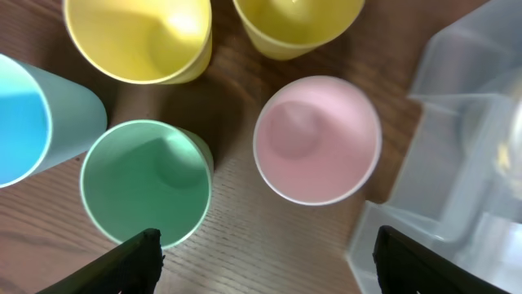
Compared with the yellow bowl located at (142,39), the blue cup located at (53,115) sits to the left in the photo.
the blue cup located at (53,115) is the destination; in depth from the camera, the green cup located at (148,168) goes closer
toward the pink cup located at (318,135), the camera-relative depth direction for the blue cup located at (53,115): farther
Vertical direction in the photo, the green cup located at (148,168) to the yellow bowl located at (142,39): up.
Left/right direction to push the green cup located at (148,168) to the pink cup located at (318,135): right.
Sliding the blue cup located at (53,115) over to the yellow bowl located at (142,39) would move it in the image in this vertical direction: up.
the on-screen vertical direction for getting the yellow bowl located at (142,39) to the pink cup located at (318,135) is down
